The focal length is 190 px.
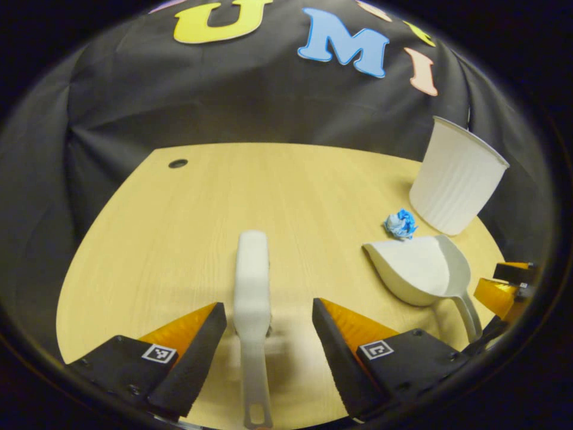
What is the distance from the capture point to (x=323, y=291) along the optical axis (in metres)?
0.24

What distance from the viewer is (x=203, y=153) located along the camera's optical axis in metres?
0.52

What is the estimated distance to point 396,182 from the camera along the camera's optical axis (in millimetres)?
521

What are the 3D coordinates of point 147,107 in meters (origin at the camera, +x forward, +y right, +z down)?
(0.376, -0.411, -0.381)

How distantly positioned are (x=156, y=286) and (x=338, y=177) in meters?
0.48

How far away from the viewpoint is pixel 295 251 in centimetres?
28.8

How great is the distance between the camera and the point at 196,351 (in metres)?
0.07

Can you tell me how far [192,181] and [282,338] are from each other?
398mm

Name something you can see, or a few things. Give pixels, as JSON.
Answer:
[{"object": "broom", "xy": [252, 286]}]

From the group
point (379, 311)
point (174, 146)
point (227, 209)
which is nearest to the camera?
point (379, 311)

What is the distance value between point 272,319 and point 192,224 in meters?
0.22

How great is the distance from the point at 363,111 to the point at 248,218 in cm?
55.8

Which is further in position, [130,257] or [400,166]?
[400,166]

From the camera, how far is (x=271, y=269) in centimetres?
25.7

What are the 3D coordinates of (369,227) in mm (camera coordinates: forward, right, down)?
(351, 163, 28)

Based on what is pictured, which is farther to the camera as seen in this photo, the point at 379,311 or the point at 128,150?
the point at 128,150

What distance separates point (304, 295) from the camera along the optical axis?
23.0cm

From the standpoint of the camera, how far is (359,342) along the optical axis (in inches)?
2.97
